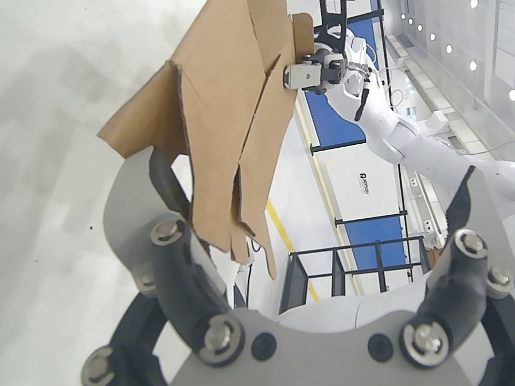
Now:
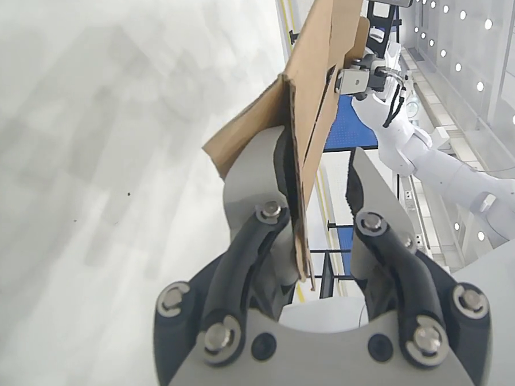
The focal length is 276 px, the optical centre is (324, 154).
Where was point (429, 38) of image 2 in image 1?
[417, 23]
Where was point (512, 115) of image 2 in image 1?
[508, 91]
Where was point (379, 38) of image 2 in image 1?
[336, 34]
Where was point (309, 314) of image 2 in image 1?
[308, 314]
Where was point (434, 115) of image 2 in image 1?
[430, 100]
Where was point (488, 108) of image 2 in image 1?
[483, 87]
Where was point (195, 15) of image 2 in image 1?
[152, 34]
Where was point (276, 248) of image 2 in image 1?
moved
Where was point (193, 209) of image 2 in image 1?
hidden
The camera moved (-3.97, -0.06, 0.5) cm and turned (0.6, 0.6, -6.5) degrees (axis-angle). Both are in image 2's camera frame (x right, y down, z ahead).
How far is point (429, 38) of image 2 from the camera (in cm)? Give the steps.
Same point in image 1: (417, 23)
Lens distortion: small
Without the rotation = (417, 23) rotated by (-0.6, -0.6, 6.5) degrees = (427, 38)
Disparity in x = 427 − 429 = -2 px, too small to triangulate
Depth by eye ≈ 716.7 cm
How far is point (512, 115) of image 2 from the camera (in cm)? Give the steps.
Same point in image 1: (508, 91)
Lens distortion: too large to triangulate
Depth by eye ≈ 506.2 cm
